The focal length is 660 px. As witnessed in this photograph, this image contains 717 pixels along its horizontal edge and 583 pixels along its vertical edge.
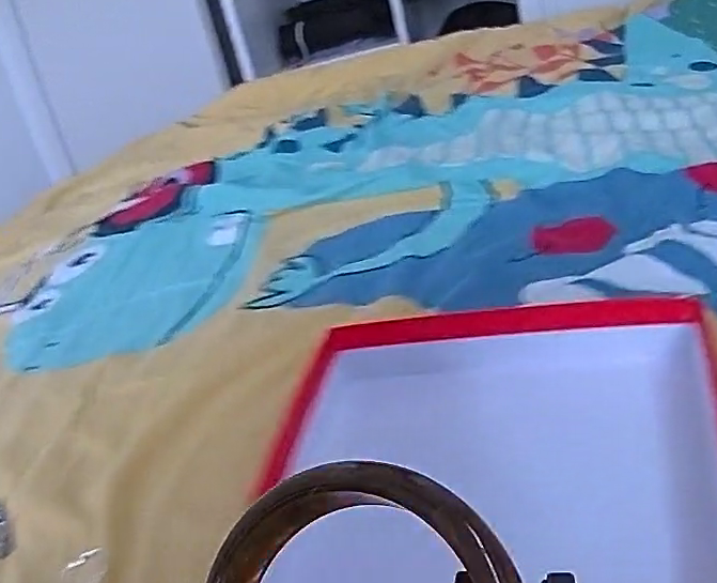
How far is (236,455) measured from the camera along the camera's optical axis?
1.200ft

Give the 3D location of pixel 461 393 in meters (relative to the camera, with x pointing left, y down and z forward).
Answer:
(-0.054, 0.054, 0.344)

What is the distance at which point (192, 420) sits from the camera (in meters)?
0.408

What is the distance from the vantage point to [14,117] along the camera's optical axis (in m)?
2.261

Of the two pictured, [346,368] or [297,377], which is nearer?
[346,368]

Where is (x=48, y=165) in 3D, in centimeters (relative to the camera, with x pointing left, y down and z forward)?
(124.9, -54.3, 240.8)

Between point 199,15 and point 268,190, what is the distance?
4.743ft

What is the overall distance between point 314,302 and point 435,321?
0.150 metres

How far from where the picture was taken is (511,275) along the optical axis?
1.408 ft

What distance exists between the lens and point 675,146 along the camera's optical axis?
531 millimetres

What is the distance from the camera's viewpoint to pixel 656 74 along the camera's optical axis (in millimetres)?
739

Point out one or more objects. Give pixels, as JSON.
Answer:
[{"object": "dark brown bangle", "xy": [326, 549]}]

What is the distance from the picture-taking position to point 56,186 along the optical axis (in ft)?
4.210

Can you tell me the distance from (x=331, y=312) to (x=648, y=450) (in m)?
0.244

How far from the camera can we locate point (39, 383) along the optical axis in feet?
1.758

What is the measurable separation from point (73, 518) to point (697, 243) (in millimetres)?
435

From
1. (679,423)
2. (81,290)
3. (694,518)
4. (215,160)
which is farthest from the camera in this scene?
(215,160)

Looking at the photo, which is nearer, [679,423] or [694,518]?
[694,518]
